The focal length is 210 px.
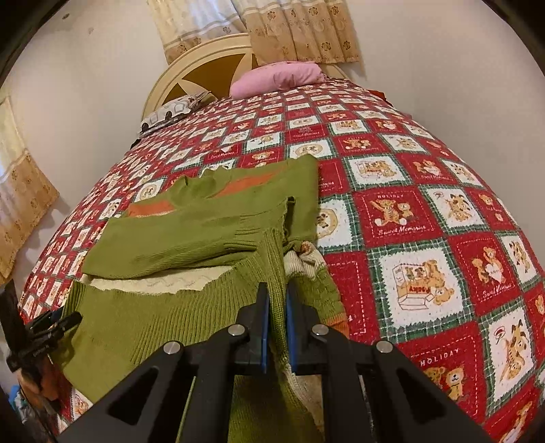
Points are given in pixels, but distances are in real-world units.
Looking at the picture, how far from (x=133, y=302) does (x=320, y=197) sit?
25.9 cm

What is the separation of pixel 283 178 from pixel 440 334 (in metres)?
0.25

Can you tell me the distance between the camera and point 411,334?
0.12 metres

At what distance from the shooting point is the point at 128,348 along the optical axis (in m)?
0.13

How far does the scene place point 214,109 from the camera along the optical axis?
102.3 centimetres

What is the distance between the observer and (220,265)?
0.21 m

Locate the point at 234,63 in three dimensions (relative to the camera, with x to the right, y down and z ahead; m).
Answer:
(-0.307, -1.305, 1.177)

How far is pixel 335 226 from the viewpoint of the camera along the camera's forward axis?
0.22 m

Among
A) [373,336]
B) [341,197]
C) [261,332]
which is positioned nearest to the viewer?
[261,332]

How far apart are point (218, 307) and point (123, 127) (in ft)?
7.67

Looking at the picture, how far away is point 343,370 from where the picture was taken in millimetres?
53

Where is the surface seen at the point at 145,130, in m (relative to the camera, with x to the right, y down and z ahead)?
(-1.015, -0.822, 1.262)

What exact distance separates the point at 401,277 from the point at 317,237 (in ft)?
0.31

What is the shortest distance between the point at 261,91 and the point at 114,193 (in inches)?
35.52

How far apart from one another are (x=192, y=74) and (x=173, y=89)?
220mm

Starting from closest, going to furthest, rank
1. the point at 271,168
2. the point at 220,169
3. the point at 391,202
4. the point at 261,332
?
the point at 261,332, the point at 391,202, the point at 271,168, the point at 220,169

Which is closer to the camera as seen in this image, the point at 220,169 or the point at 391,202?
the point at 391,202

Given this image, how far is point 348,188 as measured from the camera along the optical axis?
256mm

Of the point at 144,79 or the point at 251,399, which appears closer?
the point at 251,399

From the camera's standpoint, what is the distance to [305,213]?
0.23 metres

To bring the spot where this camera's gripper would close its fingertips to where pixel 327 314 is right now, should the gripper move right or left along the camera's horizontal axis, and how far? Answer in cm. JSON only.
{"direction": "right", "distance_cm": 3.7}

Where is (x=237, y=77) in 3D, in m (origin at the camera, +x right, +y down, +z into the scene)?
(-0.285, -1.214, 1.267)

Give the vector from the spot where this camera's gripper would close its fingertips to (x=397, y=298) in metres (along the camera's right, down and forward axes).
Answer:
(0.097, 0.014, 0.013)

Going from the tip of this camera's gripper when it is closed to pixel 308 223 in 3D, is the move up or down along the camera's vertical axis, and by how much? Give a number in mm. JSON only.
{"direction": "up", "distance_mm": 49}

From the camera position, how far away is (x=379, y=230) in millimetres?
197

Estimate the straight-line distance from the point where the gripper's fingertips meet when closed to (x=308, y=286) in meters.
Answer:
0.04
